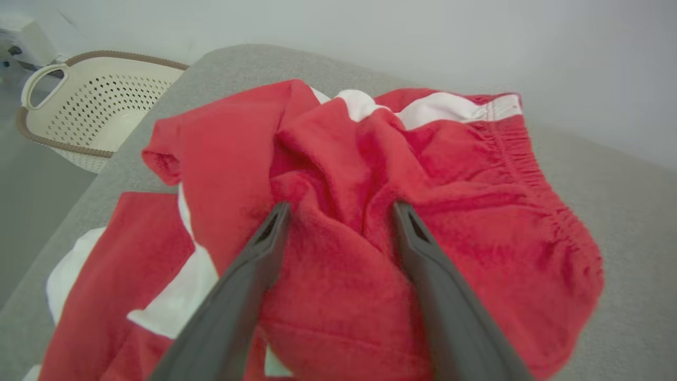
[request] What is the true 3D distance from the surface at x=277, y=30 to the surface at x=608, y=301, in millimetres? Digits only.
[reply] 474
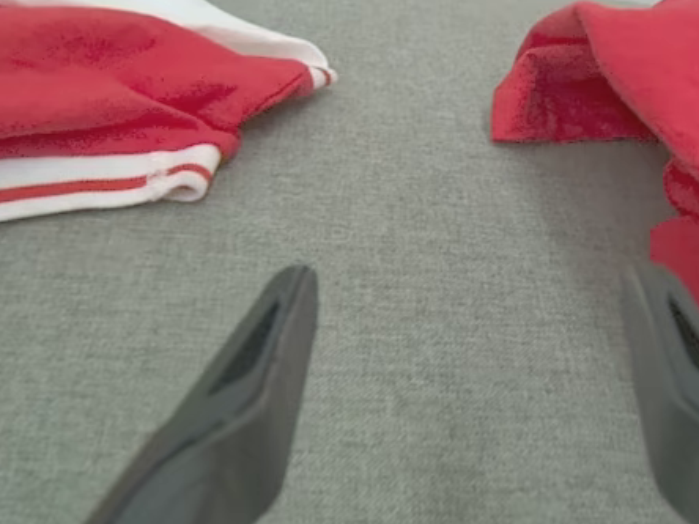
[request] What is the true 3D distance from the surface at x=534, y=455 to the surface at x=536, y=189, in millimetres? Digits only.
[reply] 90
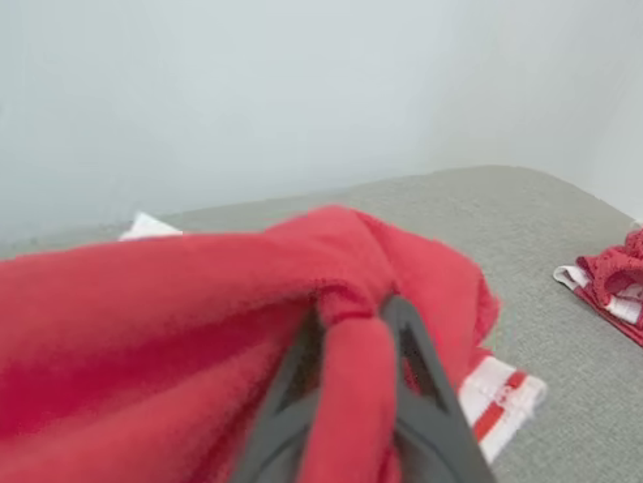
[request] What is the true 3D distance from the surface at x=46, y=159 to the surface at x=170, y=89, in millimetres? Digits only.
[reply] 103
